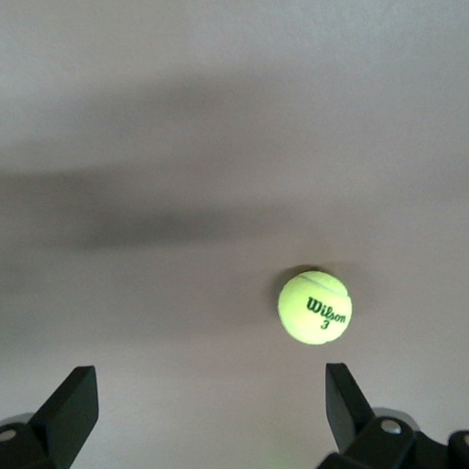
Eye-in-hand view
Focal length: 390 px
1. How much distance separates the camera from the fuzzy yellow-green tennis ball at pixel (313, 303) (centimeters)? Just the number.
35.3
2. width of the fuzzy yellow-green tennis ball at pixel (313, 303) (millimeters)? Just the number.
67
